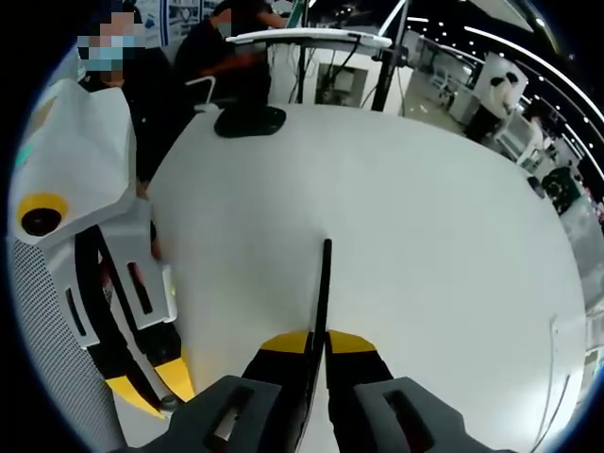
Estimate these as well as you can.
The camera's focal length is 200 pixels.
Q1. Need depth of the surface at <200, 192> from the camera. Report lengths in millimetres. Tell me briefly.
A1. The depth is 176 mm.

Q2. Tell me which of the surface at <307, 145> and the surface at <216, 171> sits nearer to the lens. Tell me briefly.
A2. The surface at <216, 171> is closer to the camera.

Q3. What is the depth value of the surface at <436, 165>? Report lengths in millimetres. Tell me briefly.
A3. About 240 mm.

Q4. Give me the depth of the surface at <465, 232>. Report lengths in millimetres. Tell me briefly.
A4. Close to 180 mm.

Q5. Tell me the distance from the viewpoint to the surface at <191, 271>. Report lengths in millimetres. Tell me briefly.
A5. Maybe 135 mm.

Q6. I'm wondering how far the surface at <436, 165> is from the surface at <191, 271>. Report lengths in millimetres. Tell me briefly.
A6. I get 326 mm.

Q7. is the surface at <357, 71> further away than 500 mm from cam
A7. Yes

